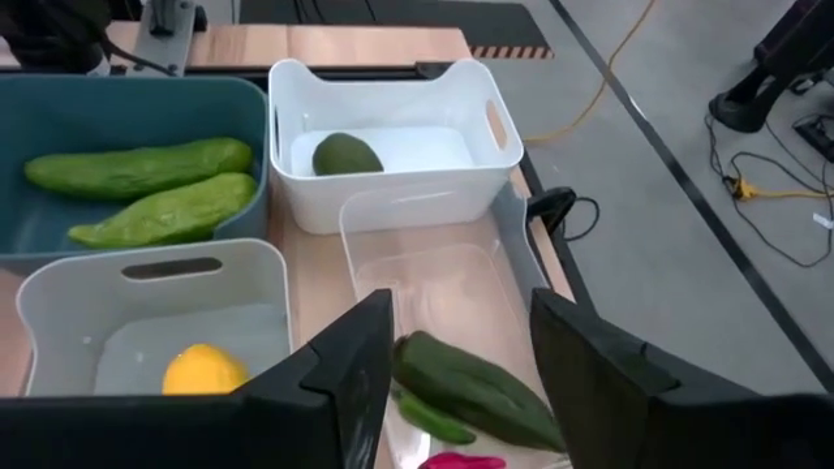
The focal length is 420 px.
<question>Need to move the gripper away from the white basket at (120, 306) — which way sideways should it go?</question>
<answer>right</answer>
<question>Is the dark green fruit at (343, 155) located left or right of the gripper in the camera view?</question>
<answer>left</answer>
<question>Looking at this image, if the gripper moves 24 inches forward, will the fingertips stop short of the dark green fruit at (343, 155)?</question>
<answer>No.</answer>
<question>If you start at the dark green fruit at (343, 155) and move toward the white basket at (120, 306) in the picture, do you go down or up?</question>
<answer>down</answer>
